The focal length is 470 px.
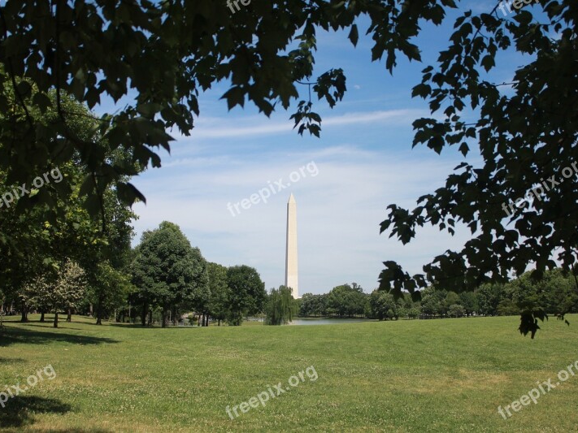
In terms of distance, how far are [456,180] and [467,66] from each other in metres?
1.99

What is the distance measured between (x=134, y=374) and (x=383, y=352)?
1405 centimetres

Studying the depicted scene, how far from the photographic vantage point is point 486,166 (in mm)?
6126

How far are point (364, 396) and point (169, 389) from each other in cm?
578

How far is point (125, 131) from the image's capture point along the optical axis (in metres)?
2.96

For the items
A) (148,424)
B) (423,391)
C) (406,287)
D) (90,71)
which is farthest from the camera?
(423,391)

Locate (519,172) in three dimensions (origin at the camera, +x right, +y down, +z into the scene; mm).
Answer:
(2448, -465, 5017)

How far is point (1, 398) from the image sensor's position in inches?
415

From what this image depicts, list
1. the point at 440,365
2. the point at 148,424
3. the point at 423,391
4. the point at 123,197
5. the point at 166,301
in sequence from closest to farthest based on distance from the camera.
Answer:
the point at 123,197, the point at 148,424, the point at 423,391, the point at 440,365, the point at 166,301

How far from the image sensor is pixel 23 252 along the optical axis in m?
13.2

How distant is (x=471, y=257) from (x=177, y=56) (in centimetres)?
388

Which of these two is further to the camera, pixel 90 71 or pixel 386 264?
pixel 386 264

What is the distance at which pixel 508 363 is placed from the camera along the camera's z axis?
2196cm

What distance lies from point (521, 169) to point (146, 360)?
62.6ft

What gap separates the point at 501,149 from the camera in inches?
239

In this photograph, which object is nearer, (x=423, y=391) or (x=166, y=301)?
(x=423, y=391)

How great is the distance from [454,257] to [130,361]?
17.8 meters

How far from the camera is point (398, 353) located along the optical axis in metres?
25.0

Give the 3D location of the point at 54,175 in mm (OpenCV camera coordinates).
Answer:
(-2438, -430, 4932)

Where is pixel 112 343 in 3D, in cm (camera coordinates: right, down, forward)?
(-1043, 750, 2808)

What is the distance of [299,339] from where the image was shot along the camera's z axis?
32.0 metres

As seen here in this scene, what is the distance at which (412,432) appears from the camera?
34.4 ft
